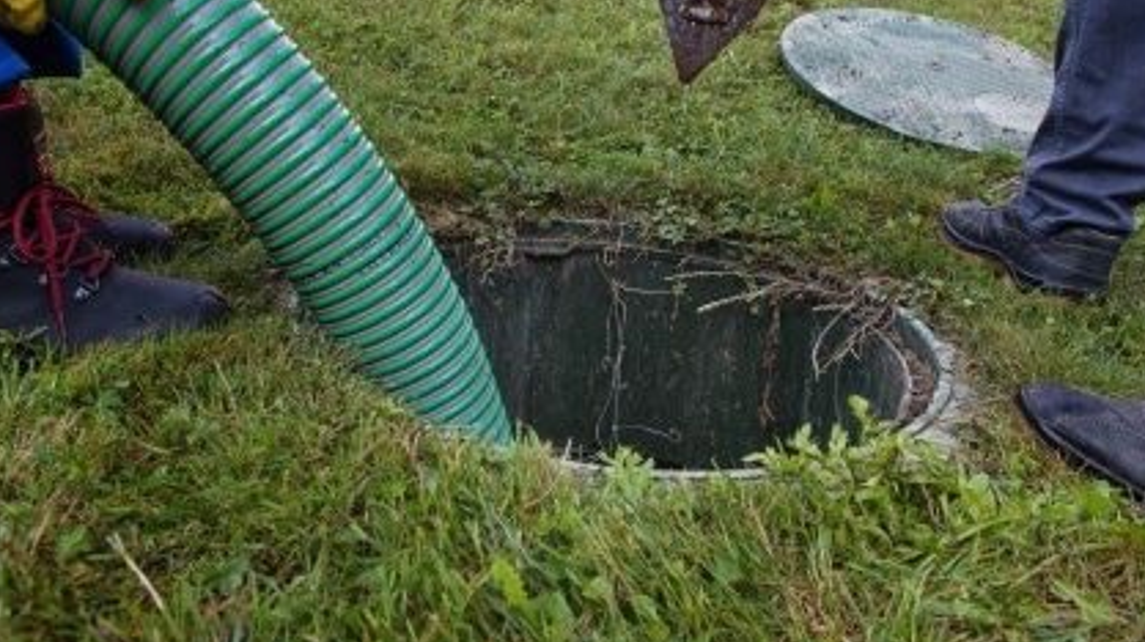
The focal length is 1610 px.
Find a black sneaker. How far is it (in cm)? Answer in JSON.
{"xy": [1033, 251], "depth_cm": 223.0}
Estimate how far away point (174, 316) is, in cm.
189.6
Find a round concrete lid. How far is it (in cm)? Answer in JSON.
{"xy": [921, 75], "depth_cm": 313.6}
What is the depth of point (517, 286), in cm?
247.6
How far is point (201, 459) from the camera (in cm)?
162.2
